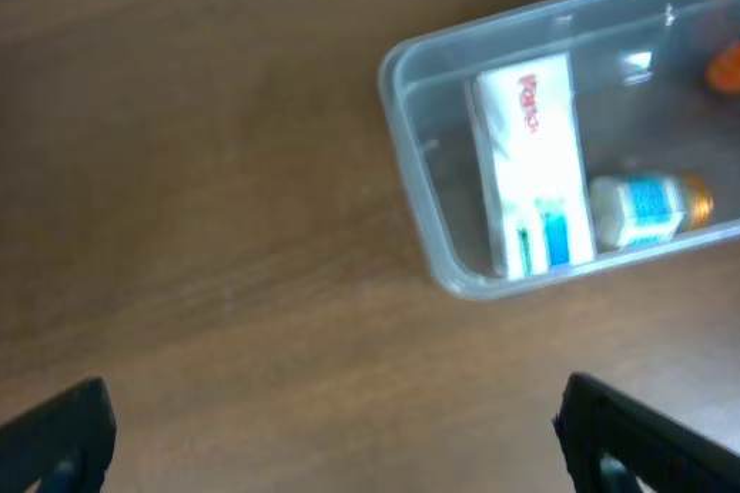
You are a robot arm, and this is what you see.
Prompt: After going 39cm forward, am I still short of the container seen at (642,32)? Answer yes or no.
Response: No

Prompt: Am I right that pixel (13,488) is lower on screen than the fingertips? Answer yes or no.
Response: Yes.

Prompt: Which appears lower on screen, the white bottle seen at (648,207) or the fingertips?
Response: The fingertips are lower in the photo.

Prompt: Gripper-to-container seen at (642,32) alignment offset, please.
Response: Move the gripper 17.4cm to the right and 6.3cm up.

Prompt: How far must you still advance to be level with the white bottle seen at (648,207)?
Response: About 17.0cm along the axis.

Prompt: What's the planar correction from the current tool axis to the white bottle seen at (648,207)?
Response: The sideways and vertical offset from the gripper's axis to the white bottle seen at (648,207) is 17.4cm to the right and 2.7cm down.

